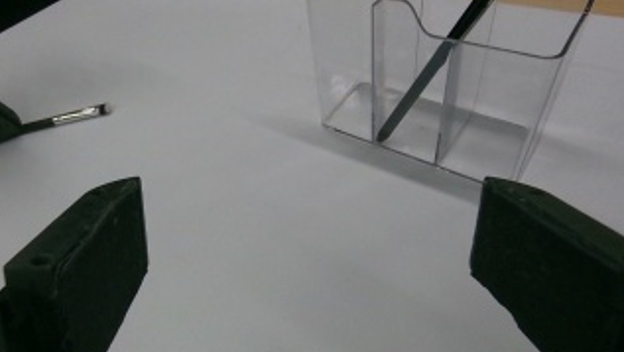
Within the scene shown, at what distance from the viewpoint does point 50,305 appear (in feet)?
0.194

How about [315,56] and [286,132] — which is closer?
[315,56]

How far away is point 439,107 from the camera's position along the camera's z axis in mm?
230

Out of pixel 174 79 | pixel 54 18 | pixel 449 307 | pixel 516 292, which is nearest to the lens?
pixel 516 292

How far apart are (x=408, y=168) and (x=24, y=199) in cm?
26.1

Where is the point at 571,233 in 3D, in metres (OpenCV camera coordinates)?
(0.045, 0.010, 0.078)

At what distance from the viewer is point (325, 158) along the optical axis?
0.279 meters

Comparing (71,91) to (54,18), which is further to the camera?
(54,18)

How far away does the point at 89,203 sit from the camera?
0.078 meters

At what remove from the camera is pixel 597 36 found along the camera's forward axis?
334 millimetres

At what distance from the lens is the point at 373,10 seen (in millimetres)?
212

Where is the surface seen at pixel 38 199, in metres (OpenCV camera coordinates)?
(-0.191, 0.017, 0.281)

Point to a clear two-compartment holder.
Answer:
(347, 46)

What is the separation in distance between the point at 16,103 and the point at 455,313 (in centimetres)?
40.0

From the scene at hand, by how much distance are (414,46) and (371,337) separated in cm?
13.9

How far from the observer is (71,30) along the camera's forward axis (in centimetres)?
46.3

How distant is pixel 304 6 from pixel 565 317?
402mm

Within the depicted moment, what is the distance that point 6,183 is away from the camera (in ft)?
0.972
